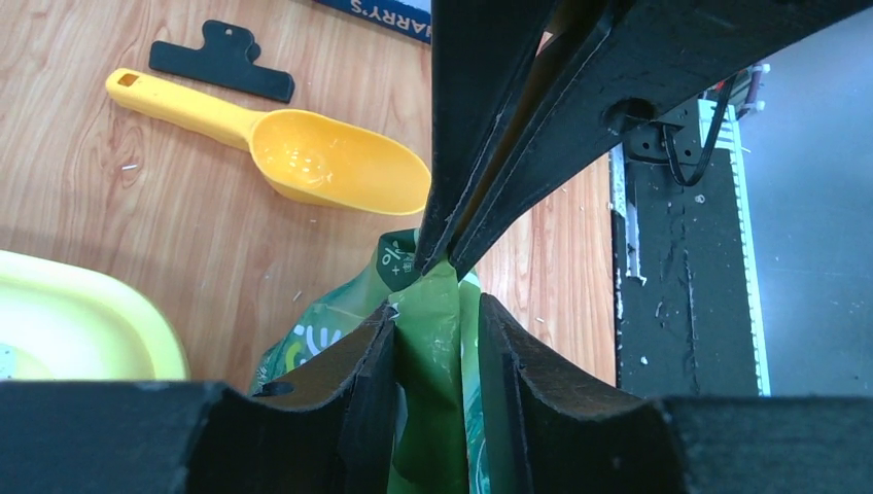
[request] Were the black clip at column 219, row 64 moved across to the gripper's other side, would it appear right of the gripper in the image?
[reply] Yes.
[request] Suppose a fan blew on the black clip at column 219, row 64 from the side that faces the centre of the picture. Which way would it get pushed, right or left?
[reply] Left.
